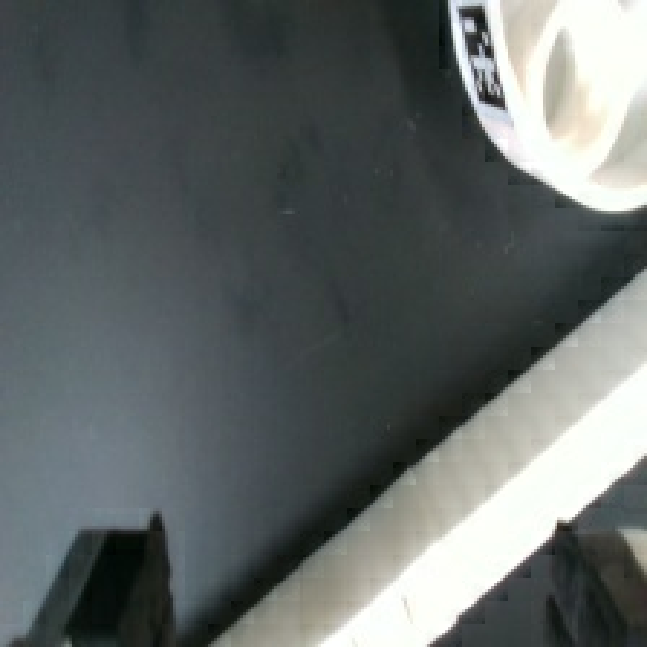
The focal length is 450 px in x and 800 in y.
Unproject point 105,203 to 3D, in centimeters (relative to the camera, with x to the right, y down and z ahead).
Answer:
(-7.5, -2.2, 15.5)

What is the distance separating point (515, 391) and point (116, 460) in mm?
155

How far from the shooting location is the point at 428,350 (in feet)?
0.592

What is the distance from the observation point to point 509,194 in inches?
6.83

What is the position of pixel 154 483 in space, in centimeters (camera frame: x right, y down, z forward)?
(-6.6, 3.5, 17.4)

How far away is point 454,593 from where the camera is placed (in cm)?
16.4

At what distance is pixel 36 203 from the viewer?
0.498 ft

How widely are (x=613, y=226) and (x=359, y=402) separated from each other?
0.108m

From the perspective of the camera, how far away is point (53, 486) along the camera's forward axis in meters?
0.169

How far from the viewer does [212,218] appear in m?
0.160

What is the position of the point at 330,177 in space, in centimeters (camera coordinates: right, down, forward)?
(0.1, -2.8, 16.3)

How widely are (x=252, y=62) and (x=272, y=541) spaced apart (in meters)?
0.105

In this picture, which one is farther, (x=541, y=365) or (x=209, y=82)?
(x=541, y=365)

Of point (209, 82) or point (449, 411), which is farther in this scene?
point (449, 411)

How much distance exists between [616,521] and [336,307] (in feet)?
0.470

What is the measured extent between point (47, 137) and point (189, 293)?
0.171ft

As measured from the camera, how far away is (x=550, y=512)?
0.164m

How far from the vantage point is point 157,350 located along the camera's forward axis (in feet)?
0.544

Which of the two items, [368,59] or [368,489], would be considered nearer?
[368,59]

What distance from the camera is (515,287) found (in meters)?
0.181

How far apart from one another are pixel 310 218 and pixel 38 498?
0.116 m
